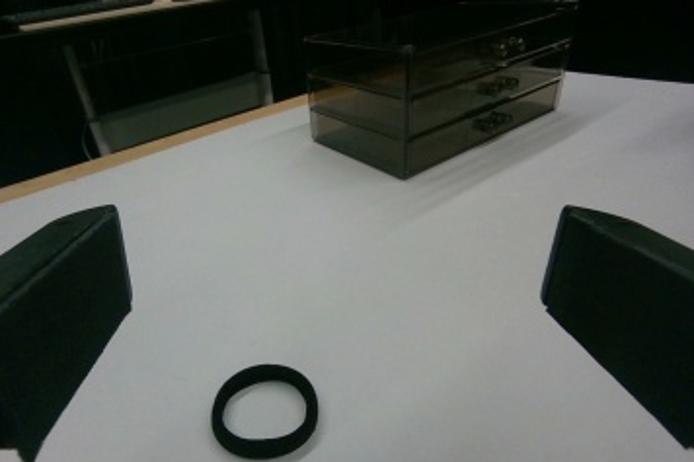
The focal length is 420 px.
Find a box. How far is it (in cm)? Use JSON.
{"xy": [431, 80], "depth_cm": 33.0}
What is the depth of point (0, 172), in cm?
159.8
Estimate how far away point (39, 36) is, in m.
1.09
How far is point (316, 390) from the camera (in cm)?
19.5
